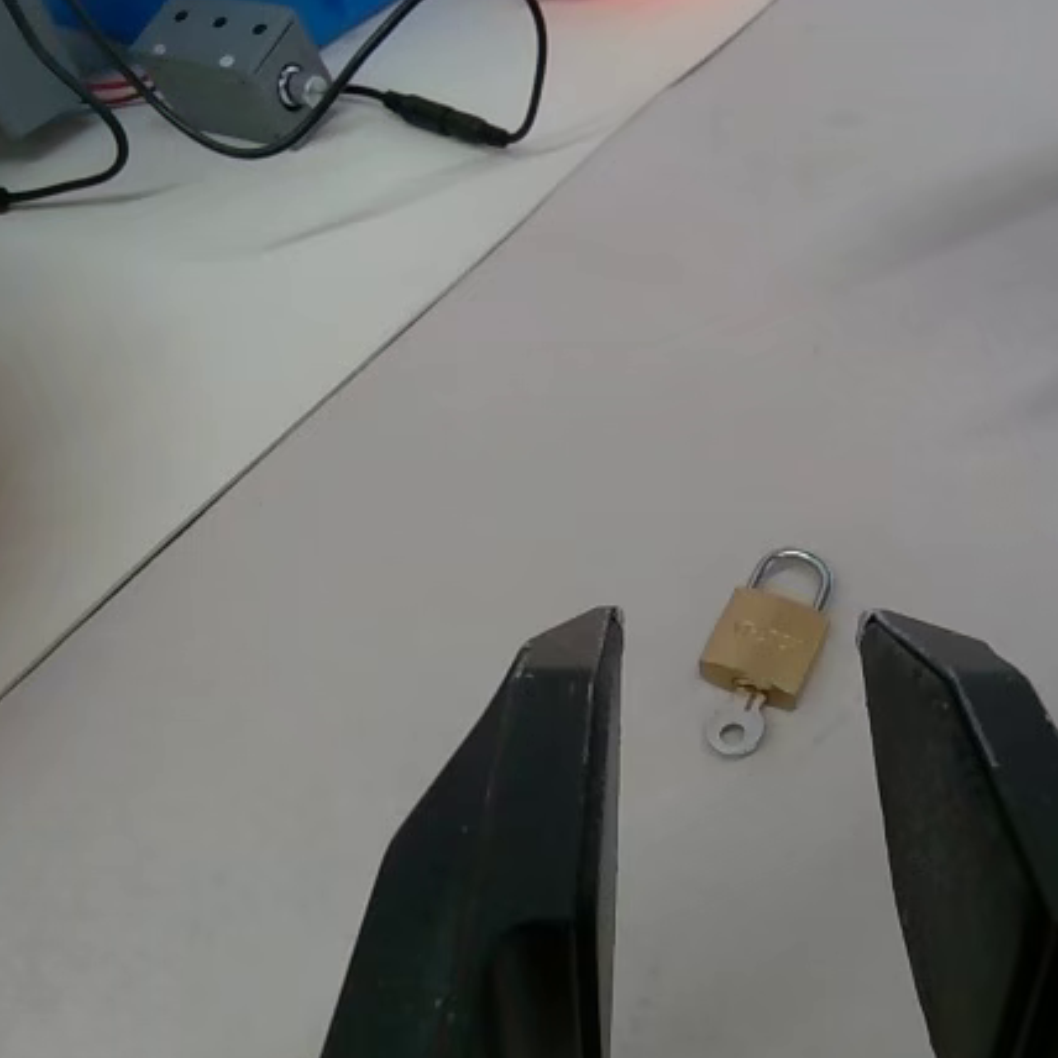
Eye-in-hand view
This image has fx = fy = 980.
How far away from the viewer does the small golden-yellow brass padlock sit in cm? 22 cm
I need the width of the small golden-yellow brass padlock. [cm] 2 cm
